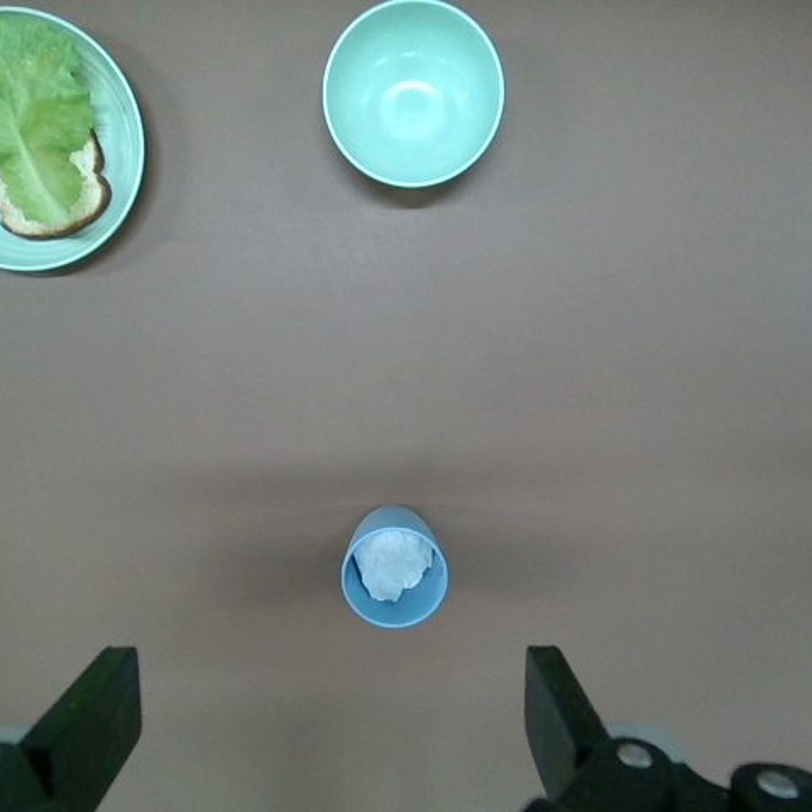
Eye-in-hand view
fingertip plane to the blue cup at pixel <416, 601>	35.2 centimetres
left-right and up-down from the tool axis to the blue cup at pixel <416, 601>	right: 4.3 centimetres / down: 12.0 centimetres
